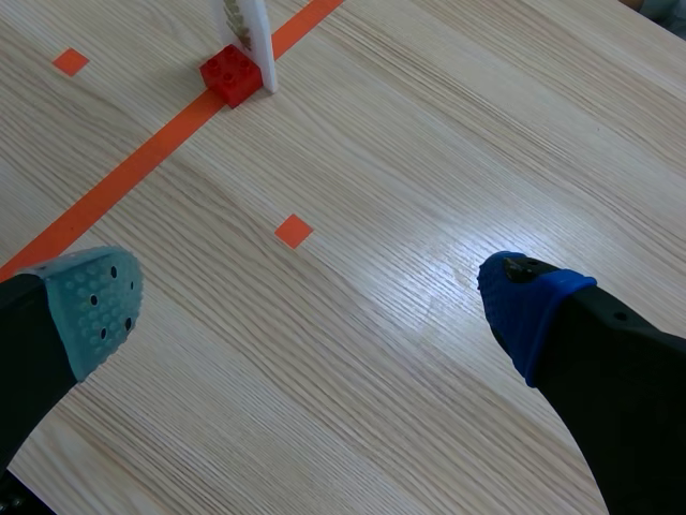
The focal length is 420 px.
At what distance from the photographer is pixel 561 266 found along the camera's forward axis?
1.052 ft

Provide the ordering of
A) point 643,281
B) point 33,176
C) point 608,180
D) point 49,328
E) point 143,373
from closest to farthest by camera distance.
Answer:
point 49,328
point 143,373
point 33,176
point 643,281
point 608,180

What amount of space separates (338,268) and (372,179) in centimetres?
7.6

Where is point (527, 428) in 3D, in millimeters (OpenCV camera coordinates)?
(119, 116, 278)

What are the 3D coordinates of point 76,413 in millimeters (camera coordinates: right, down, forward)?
(-160, 93, 243)

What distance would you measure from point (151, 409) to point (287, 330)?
0.093m

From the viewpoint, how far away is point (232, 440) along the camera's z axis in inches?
9.87

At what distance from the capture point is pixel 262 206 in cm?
30.1

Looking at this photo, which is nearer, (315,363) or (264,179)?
(315,363)

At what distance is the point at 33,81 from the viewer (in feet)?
1.005

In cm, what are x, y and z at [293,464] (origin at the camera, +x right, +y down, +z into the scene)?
(-3.4, 12.6, 25.1)

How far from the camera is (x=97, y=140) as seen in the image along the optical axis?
29.8 cm

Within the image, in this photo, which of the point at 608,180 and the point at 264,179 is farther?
the point at 608,180

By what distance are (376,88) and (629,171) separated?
9.02 inches

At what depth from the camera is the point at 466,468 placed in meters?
0.265

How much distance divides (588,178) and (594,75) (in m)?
0.114

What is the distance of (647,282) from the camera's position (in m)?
0.326

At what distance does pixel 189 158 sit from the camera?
304 millimetres

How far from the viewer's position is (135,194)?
0.290m

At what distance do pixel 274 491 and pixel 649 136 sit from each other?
1.373 ft

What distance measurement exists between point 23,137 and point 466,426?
36.4 centimetres

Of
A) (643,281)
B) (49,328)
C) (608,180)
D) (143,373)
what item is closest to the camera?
(49,328)

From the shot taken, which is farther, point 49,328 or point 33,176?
point 33,176
